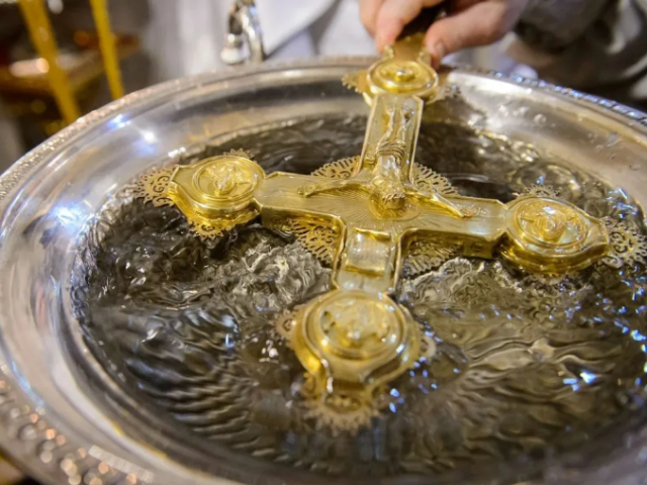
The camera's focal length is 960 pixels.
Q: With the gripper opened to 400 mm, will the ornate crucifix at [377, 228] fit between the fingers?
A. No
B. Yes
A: B
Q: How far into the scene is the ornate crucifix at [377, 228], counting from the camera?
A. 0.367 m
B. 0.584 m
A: A
